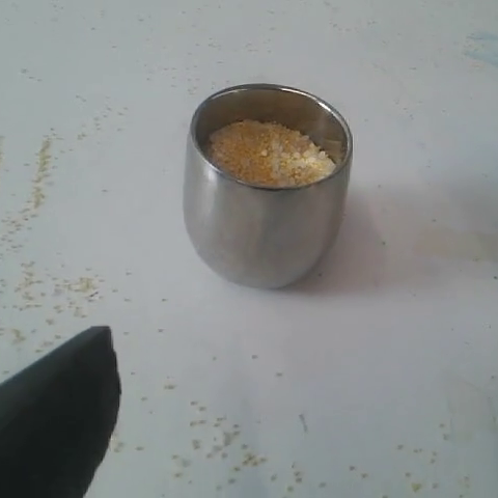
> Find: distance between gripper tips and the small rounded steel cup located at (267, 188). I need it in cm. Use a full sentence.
The Euclidean distance from the gripper fingertips to the small rounded steel cup located at (267, 188) is 8.6cm.
